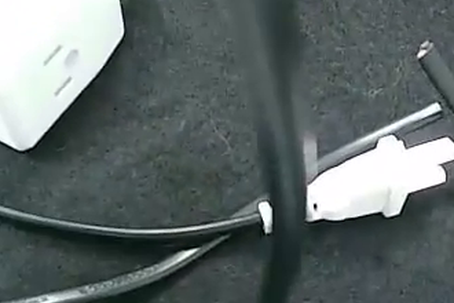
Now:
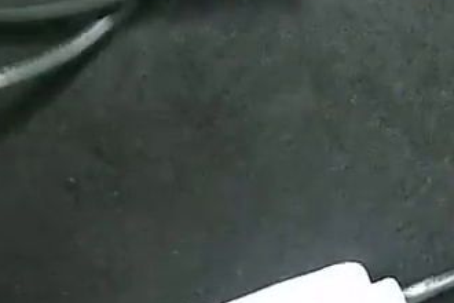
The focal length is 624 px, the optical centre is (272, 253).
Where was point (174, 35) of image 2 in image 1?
[260, 272]
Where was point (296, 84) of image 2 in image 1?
out of view
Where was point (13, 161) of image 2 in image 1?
out of view
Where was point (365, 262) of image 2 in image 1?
out of view
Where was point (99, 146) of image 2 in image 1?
out of view
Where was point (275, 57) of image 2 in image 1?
out of view
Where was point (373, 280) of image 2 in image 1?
out of view
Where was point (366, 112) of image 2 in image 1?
out of view
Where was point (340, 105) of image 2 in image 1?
out of view
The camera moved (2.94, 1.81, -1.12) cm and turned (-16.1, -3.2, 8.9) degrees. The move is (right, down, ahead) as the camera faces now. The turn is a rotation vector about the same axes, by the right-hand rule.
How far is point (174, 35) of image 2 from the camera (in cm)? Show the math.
Same point in image 1: (260, 272)
Lens distortion: small
Corrected for the turn = (260, 272) rotated by (16.1, 3.2, -8.9) degrees = (284, 93)
Disparity in x = 284 − 174 = 110 px
Pixels from centre = 284 − 272 = 12 px
Depth = (focal length × move right − pixels from centre × move ahead) ÷ disparity = (624 × 2.94 − 12 × (-1.12)) ÷ 110 = (1834.56 − (-13.44)) ÷ 110 = 1848 ÷ 110 = 16.8 cm
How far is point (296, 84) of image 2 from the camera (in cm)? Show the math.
Same point in image 1: out of view, so can't triangulate
Depth by eye ≈ 16.9 cm
